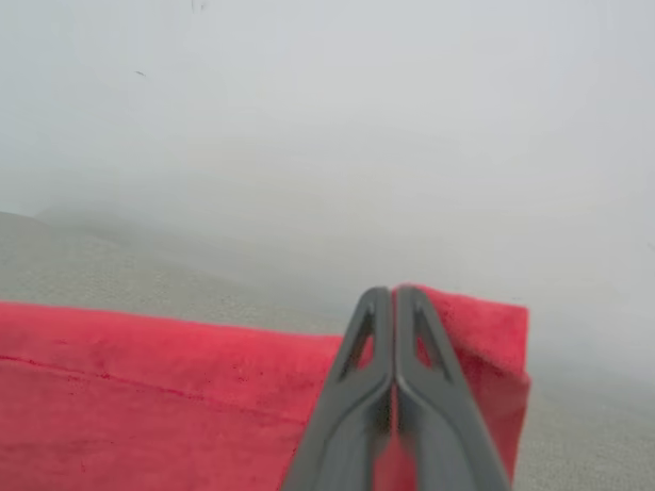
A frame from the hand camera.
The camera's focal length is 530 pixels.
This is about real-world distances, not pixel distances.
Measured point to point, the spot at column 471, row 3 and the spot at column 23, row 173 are 777 mm apart.
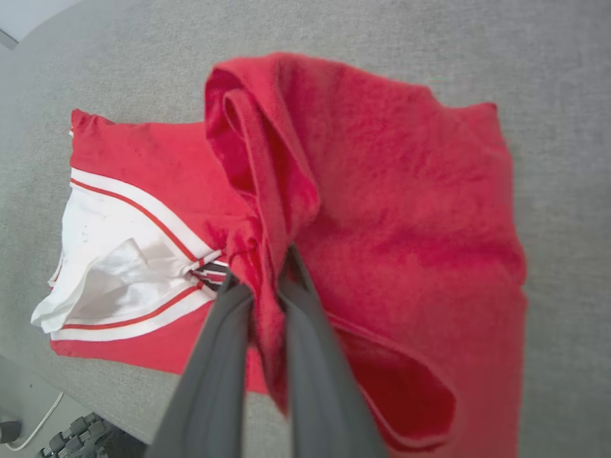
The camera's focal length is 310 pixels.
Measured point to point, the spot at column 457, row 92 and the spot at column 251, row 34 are 164 mm apart.
